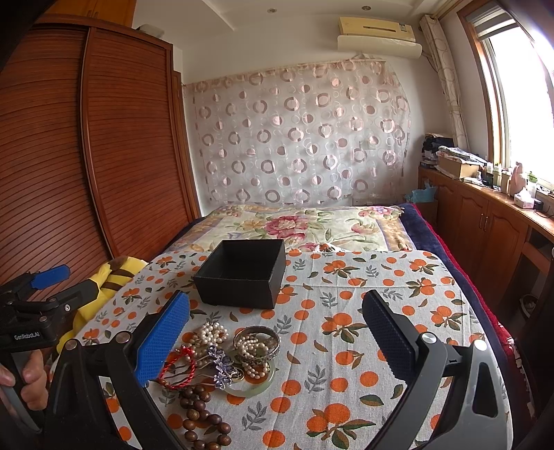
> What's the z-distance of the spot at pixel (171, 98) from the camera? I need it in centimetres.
109.9 cm
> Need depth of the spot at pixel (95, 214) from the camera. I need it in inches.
27.9 in
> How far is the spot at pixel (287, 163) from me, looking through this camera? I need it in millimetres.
2105 mm
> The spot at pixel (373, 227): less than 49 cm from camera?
No
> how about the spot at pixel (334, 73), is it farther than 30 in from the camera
Yes
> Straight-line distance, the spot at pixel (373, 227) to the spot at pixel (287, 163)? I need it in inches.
50.4 in
